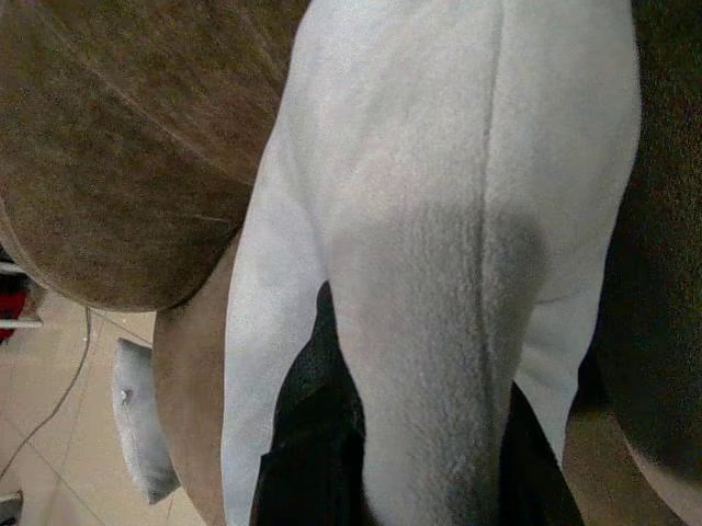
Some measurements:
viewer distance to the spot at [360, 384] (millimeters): 60
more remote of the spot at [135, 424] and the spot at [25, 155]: spot at [135, 424]
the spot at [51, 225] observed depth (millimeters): 499
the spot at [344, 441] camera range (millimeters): 58
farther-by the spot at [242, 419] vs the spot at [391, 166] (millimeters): 64
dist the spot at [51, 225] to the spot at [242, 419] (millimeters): 495
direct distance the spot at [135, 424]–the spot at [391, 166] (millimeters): 815
